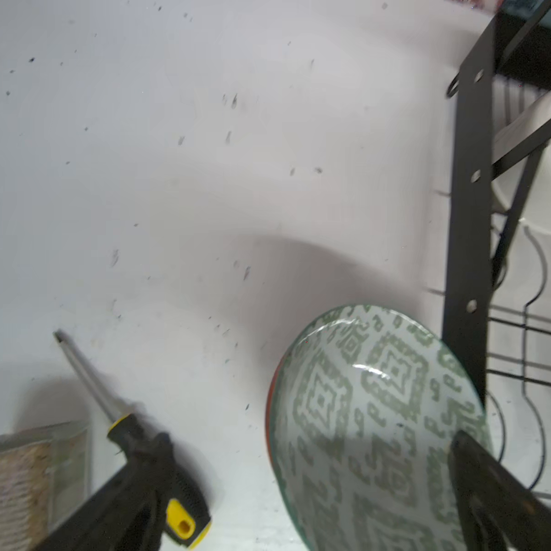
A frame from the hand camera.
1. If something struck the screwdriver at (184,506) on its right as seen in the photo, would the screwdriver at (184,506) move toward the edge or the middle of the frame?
the edge
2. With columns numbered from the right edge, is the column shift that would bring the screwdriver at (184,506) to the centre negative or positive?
negative
